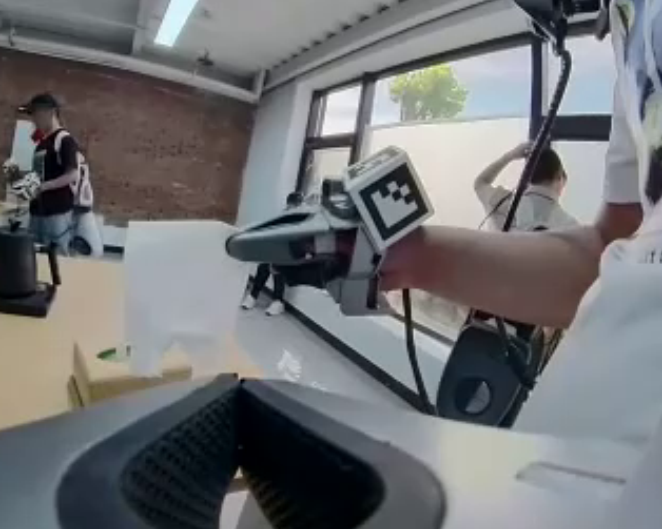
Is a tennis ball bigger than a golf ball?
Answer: Yes, a tennis ball is bigger than a golf ball.
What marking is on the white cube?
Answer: A black and white square code
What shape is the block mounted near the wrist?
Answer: It is shaped like a cube.
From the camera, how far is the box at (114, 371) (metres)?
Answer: It's 0.36 m away.
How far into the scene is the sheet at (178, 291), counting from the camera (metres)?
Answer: Around 0.29 m.
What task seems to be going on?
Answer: Pulling a tissue from a box
